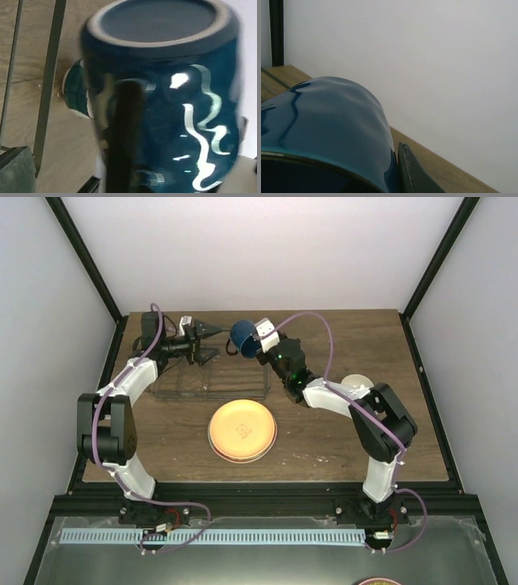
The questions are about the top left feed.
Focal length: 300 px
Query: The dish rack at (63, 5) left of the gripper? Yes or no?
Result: Yes
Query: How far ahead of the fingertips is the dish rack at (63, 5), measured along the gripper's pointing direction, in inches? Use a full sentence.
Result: Looking down the gripper's axis, the fingertips are behind the dish rack at (63, 5) by 6.9 inches.
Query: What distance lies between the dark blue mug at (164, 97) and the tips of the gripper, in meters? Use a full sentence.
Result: Measured at the fingertips, my distance to the dark blue mug at (164, 97) is 0.034 meters.
